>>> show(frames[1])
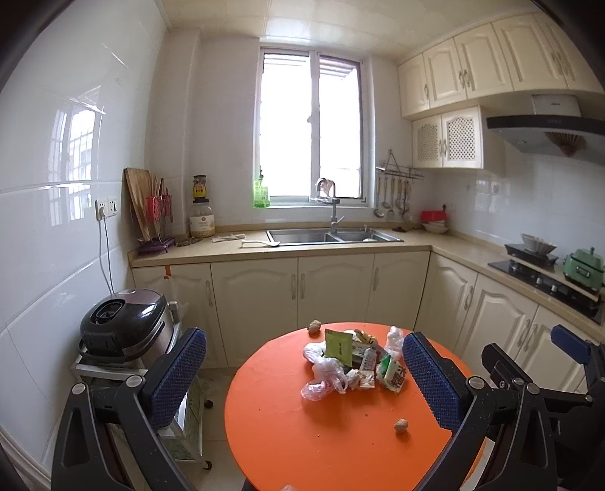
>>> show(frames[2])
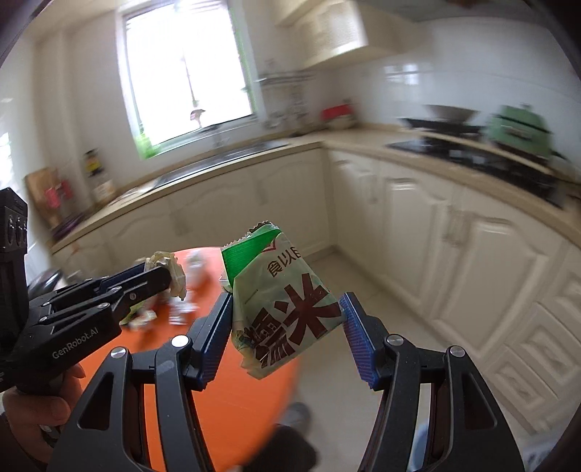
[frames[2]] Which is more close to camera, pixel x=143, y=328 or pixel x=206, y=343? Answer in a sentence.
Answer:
Of pixel x=143, y=328 and pixel x=206, y=343, the lower depth value goes to pixel x=206, y=343.
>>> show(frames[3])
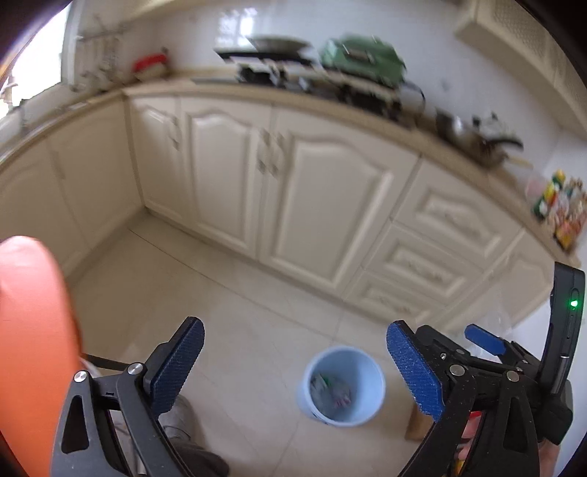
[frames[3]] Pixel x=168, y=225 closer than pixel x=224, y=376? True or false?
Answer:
False.
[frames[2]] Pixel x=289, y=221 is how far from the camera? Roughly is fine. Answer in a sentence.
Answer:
Seen from the camera, pixel x=289, y=221 lies at a depth of 4 ft.
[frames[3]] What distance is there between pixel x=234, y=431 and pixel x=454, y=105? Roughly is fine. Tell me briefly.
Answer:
Going straight from pixel x=234, y=431 to pixel x=454, y=105 covers 5 ft.
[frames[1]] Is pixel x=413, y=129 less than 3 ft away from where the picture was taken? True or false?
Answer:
False.
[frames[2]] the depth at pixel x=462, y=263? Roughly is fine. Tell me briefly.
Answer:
The camera's distance to pixel x=462, y=263 comes out to 2 ft.
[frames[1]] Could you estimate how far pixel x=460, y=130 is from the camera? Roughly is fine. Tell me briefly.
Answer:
Looking through the camera, pixel x=460, y=130 is about 4 ft away.
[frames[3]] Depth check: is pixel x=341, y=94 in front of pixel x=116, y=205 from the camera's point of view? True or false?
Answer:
True.
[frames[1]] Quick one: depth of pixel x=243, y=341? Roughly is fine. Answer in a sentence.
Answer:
From where the picture was taken, pixel x=243, y=341 is about 5 ft away.
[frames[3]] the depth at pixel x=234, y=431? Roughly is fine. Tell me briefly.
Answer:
The distance between the lens and pixel x=234, y=431 is 2 ft.
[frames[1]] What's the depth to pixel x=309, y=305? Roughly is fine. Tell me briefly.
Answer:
The scene depth at pixel x=309, y=305 is 5 ft.
